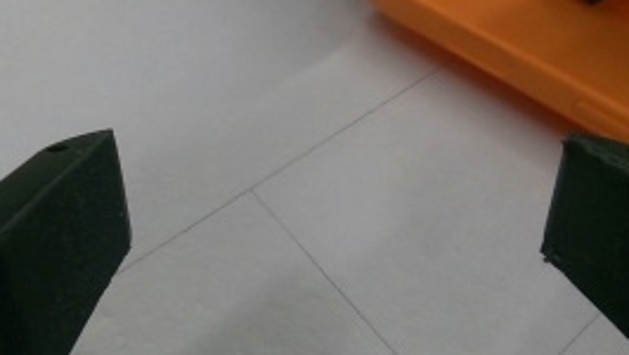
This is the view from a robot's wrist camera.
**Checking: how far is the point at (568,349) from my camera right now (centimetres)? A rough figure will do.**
14 centimetres.

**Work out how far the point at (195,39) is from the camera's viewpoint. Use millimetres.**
197 millimetres.

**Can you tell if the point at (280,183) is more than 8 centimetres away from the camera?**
Yes.

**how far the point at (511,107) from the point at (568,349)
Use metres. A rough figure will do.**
0.09 metres.

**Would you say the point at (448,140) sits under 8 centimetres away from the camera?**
No.

